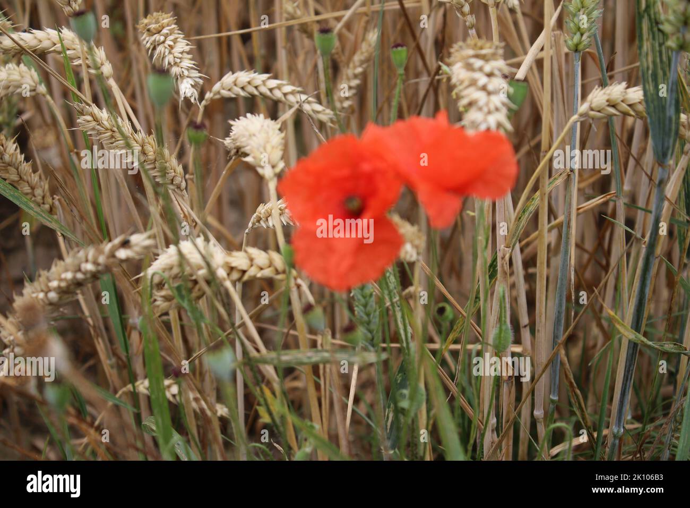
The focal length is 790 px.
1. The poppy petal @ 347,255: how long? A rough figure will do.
49 mm
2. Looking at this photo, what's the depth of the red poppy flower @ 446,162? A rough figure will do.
345 mm
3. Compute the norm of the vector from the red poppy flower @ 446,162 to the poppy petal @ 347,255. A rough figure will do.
61 mm
